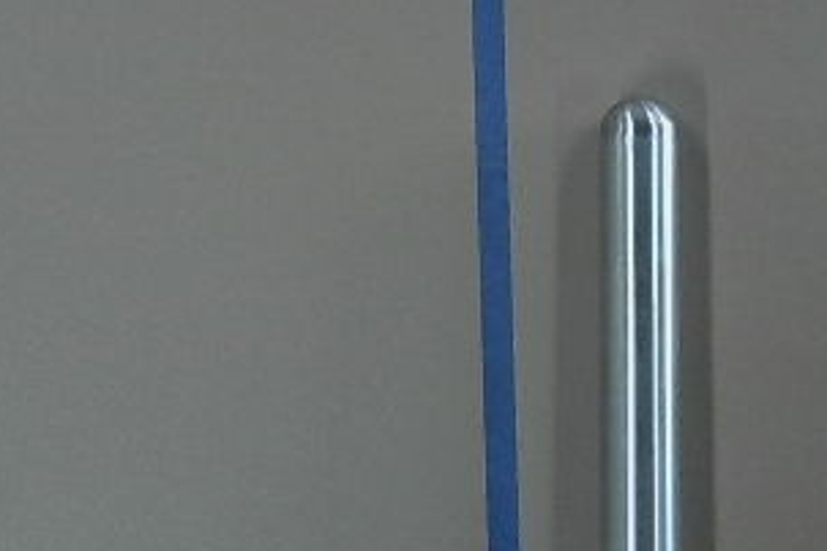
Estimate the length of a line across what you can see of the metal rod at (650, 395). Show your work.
Real size ≈ 2.0 cm
Edge pixels: (607, 395), (675, 395)
Size in pixels = 675 - 607 = 68 px
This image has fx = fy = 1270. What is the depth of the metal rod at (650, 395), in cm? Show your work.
Distance from the camera = focal length * real size / size in pixels = 1270 * 2.0 / 68 = 37.4 cm
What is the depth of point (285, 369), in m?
0.39
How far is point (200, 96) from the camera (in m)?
0.39
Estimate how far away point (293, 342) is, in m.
0.39
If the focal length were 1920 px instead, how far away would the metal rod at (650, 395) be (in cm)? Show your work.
Distance from the camera = focal length * real size / size in pixels = 1920 * 2.0 / 68 = 56.5 cm
